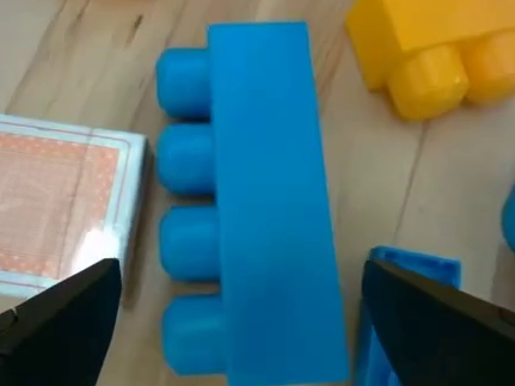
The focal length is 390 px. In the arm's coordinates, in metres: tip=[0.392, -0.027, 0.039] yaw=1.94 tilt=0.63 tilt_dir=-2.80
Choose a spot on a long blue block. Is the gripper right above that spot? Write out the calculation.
Long blue block: pixel (263, 196)
Spot straight below the gripper: (242, 284)
Offset right in the picture: about 0.008 m
Offset up in the picture: about 0.029 m
Picture right, in the arm's axes = (cos(yaw), sin(yaw)) = (cos(1.94), sin(1.94)) = (-0.361, 0.933)
Picture up, in the arm's axes = (-sin(yaw), cos(yaw)) = (-0.933, -0.361)
Move = offset right * picture right + offset up * picture up = 0.008 * (-0.361, 0.933) + 0.029 * (-0.933, -0.361) = (-0.030, -0.003) m
Target = tip + move = (0.392, -0.027) + (-0.030, -0.003) = (0.362, -0.030) m
Distance to move = sqrt((-0.030)^2 + (-0.003)^2) = 0.030 m
Lined up (within 0.02 m)? 0.030 >= 0.02, so no
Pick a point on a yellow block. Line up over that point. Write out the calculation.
Yellow block: pixel (448, 47)
Spot straight below the gripper: (242, 284)
Offset right in the picture: about 0.082 m
Offset up in the picture: about 0.090 m
Picture right, in the arm's axes = (cos(yaw), sin(yaw)) = (cos(1.94), sin(1.94)) = (-0.361, 0.933)
Picture up, in the arm's axes = (-sin(yaw), cos(yaw)) = (-0.933, -0.361)
Move = offset right * picture right + offset up * picture up = 0.082 * (-0.361, 0.933) + 0.090 * (-0.933, -0.361) = (-0.114, 0.044) m
Target = tip + move = (0.392, -0.027) + (-0.114, 0.044) = (0.278, 0.017) m
Distance to move = sqrt((-0.114)^2 + 0.044^2) = 0.122 m
Lined up already (within 0.02 m)? 0.122 >= 0.02, so no
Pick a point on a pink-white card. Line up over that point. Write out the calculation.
Pink-white card: pixel (7, 196)
Spot straight below the gripper: (242, 284)
Offset right in the picture: about -0.083 m
Offset up in the picture: about 0.032 m
Picture right, in the arm's axes = (cos(yaw), sin(yaw)) = (cos(1.94), sin(1.94)) = (-0.361, 0.933)
Picture up, in the arm's axes = (-sin(yaw), cos(yaw)) = (-0.933, -0.361)
Move = offset right * picture right + offset up * picture up = -0.083 * (-0.361, 0.933) + 0.032 * (-0.933, -0.361) = (0.000, -0.089) m
Target = tip + move = (0.392, -0.027) + (0.000, -0.089) = (0.392, -0.116) m
Distance to move = sqrt(0.000^2 + (-0.089)^2) = 0.089 m
Lined up already (within 0.02 m)? 0.089 >= 0.02, so no
